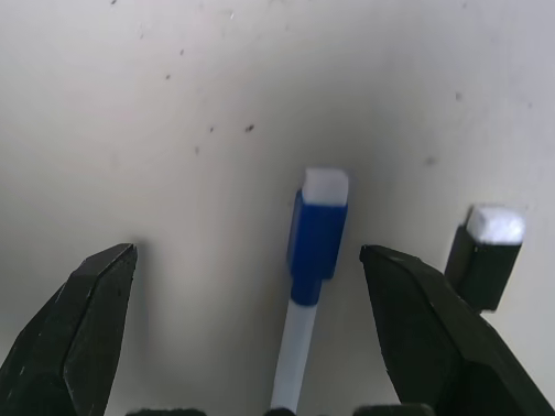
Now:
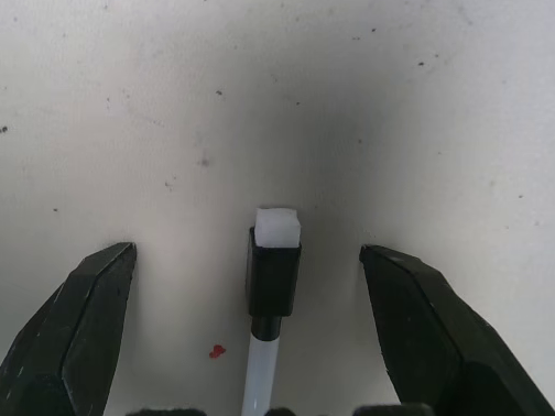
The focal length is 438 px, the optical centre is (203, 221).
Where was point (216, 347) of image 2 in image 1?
hidden
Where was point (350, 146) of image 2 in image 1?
out of view
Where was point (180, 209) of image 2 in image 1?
[416, 213]
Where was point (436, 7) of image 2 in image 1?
out of view
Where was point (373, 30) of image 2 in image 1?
out of view
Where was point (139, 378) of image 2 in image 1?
[334, 375]
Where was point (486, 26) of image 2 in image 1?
out of view
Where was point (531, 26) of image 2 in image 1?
out of view
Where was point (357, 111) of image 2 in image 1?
out of view
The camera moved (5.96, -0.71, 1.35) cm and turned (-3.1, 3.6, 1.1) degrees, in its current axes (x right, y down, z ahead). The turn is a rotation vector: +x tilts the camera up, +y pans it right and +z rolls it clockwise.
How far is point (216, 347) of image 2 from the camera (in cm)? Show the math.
Same point in image 1: hidden, so can't triangulate
Estimated depth ≈ 14.0 cm
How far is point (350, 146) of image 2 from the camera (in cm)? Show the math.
Same point in image 1: out of view, so can't triangulate
Estimated depth ≈ 10.7 cm
